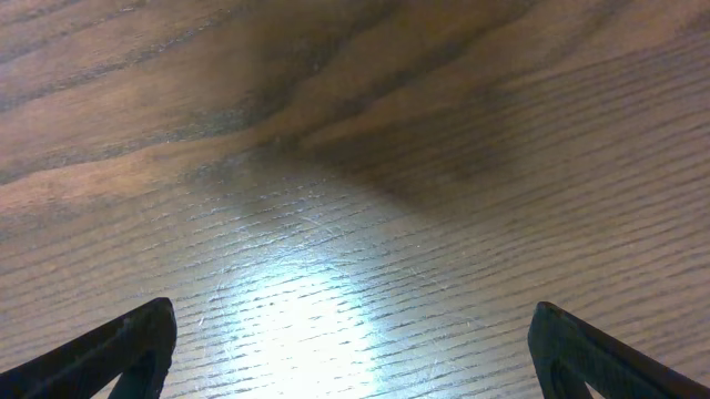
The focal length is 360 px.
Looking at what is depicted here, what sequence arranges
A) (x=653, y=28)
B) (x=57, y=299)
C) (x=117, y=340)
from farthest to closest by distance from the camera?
(x=57, y=299), (x=653, y=28), (x=117, y=340)

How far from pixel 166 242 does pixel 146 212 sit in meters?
0.01

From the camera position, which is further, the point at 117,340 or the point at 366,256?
the point at 366,256

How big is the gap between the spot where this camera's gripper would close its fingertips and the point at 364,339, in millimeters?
59

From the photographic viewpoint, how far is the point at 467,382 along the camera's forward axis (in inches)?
5.91

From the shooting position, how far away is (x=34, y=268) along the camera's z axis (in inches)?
5.88

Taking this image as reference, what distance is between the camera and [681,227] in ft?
0.45

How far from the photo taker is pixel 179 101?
13.8cm

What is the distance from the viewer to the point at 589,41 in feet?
0.43

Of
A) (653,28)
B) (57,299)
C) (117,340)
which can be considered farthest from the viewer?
(57,299)

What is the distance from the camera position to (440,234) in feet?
0.47

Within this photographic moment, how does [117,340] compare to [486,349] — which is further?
[486,349]

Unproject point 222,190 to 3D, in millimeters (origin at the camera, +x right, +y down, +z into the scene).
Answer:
(-51, -3, 142)

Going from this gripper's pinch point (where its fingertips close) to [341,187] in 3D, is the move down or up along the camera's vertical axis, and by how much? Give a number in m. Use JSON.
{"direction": "up", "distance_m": 0.039}

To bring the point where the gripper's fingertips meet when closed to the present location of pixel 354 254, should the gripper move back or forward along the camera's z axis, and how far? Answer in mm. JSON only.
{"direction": "forward", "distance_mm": 49}

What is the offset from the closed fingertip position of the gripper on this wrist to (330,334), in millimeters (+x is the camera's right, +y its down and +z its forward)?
(-9, 22, 54)

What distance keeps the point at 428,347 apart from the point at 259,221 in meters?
0.09

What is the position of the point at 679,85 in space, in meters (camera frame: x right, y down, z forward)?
(0.120, -0.041, 0.131)

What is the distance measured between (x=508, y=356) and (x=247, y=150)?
0.14m

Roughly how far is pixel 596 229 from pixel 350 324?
0.343 feet

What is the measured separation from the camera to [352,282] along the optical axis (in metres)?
0.15

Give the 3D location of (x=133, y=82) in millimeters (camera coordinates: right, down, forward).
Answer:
(-84, -44, 137)

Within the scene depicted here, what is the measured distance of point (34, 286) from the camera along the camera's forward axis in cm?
15.0

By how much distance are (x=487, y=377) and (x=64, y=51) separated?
21.3 centimetres

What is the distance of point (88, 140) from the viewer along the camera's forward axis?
0.14 m
